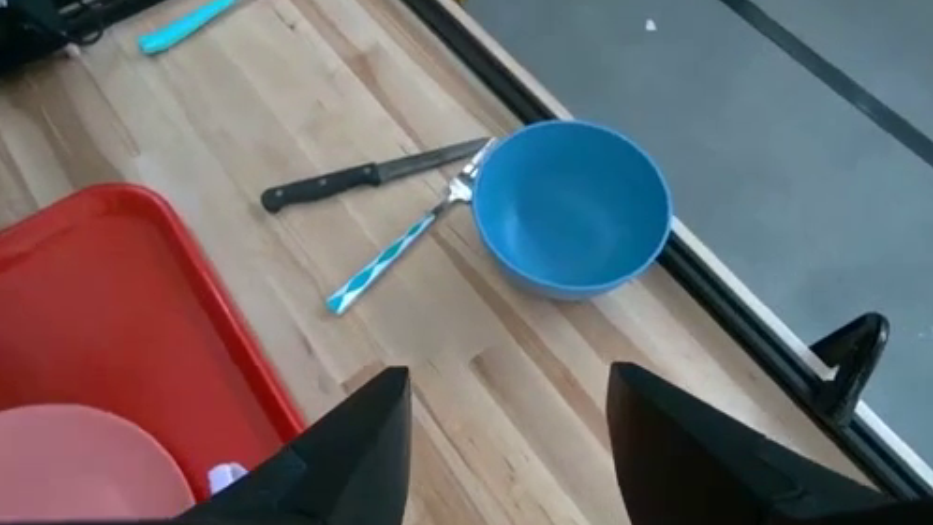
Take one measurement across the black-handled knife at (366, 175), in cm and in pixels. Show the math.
True size ≈ 20.6 cm
Edges: (263, 202), (484, 145)
Size in pixels = √((484 − 263)² + (202 − 145)²) = 228 px
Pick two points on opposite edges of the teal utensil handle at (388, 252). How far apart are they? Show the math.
True size ≈ 12.0 cm
Edges: (331, 310), (429, 212)
Size in pixels = √((429 − 331)² + (310 − 212)²) = 139 px
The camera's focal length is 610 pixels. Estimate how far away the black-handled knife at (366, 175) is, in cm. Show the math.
Depth = focal length × true size / size in pixels = 610 × 20.6 / 228 = 55.1 cm
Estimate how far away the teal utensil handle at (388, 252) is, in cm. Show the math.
Depth = focal length × true size / size in pixels = 610 × 12.0 / 139 = 52.7 cm
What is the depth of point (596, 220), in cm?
50.5
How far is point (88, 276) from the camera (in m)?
0.506
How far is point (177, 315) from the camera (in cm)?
49.2
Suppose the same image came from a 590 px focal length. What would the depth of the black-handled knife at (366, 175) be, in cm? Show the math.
Depth = focal length × true size / size in pixels = 590 × 20.6 / 228 = 53.3 cm
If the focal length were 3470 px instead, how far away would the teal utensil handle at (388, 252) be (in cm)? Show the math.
Depth = focal length × true size / size in pixels = 3470 × 12.0 / 139 = 299.6 cm
